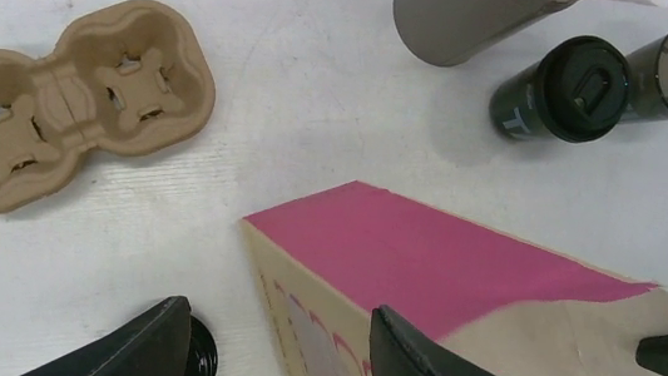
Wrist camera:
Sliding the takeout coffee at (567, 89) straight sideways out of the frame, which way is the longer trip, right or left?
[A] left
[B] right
[A] left
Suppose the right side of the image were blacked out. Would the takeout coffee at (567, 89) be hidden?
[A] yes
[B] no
[A] yes
